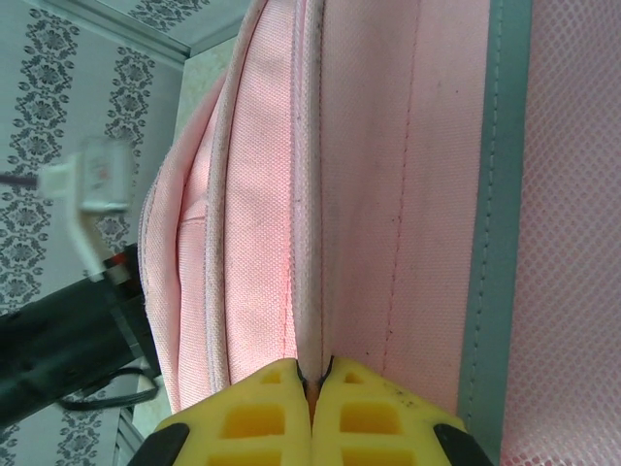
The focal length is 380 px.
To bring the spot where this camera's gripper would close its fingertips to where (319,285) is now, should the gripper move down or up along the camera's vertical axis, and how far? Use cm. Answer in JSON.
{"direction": "up", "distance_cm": 2.5}

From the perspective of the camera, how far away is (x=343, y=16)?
0.319ft

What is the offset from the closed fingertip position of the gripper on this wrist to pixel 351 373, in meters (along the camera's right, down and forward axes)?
(0.008, -0.006, -0.012)

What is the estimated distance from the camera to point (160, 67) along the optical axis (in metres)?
0.752

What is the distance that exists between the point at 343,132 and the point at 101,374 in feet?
0.649

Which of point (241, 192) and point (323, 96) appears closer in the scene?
point (323, 96)

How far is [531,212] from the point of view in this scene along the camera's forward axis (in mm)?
91

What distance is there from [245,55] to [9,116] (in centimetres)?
66.1

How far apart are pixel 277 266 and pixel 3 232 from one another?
2.253 ft

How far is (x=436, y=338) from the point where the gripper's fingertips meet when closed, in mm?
33

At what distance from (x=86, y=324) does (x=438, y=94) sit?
201 mm

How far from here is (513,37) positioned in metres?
0.096

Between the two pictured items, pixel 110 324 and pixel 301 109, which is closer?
pixel 301 109

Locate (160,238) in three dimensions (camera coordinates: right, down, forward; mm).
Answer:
(-59, 0, 150)

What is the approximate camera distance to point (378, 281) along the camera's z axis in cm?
10.2

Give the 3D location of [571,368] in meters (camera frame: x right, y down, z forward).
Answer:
(0.058, 0.029, 0.084)

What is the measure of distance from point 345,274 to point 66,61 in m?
0.753

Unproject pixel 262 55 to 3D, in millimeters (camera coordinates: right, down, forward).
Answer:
(-16, -60, 126)

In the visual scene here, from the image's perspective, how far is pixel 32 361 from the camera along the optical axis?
7.65 inches

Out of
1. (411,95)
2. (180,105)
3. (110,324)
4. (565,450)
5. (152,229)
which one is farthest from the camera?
(180,105)

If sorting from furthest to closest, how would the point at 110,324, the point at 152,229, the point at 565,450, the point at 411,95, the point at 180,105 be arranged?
the point at 180,105, the point at 110,324, the point at 152,229, the point at 411,95, the point at 565,450

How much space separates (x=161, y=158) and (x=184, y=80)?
161 millimetres

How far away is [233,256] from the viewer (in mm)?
123

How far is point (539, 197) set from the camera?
90mm

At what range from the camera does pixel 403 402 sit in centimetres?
6.9

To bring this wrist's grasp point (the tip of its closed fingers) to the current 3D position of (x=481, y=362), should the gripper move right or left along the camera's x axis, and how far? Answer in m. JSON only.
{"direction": "right", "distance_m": 0.040}
